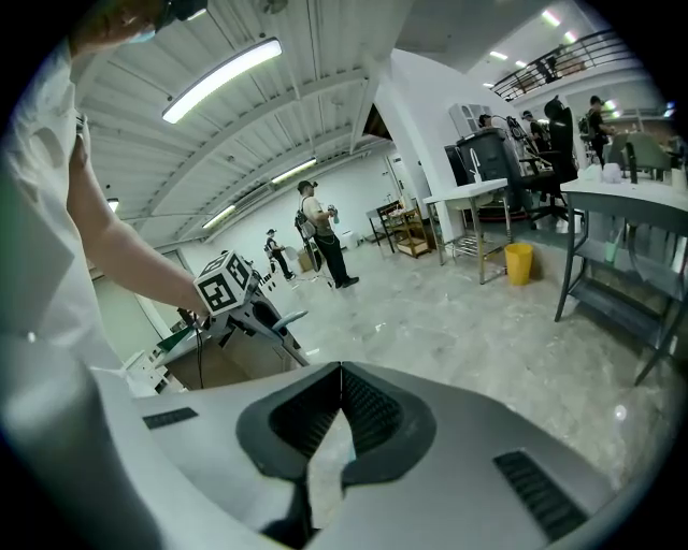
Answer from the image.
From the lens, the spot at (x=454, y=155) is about one hundred fifty-two centimetres away.
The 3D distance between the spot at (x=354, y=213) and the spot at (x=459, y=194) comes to three hundred seventy-six centimetres.
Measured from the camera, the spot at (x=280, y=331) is thirty-two centimetres away.
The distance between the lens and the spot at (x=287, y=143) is two hundred sixty-seven centimetres.
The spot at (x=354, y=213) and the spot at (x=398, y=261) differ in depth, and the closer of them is the spot at (x=398, y=261).
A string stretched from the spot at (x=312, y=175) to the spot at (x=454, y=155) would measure three hundred sixty-three centimetres.
